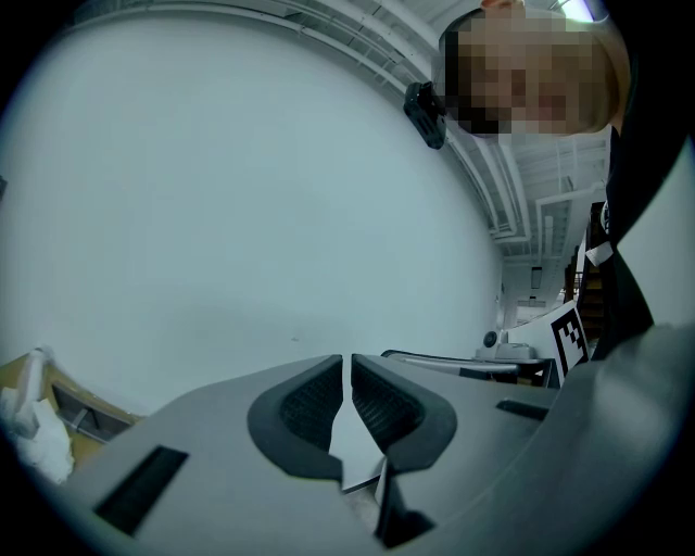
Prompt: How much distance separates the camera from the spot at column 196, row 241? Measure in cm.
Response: Around 34.1 cm.

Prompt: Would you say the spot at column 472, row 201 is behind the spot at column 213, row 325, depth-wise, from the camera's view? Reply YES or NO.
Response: YES

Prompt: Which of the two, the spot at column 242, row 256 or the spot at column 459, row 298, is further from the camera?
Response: The spot at column 459, row 298.

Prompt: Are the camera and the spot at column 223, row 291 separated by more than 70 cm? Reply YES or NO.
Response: NO

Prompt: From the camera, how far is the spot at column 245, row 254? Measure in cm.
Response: I'd estimate 41.3 cm.

